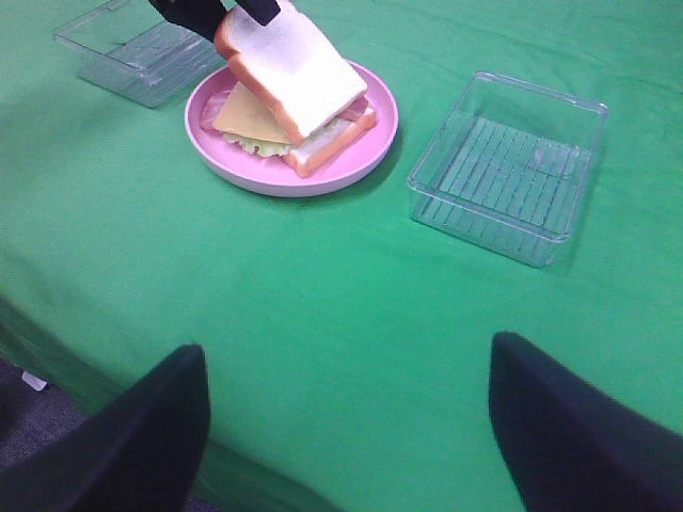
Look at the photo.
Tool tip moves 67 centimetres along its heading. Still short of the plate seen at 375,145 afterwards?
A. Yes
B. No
B. No
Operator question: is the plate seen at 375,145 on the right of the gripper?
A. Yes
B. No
A. Yes
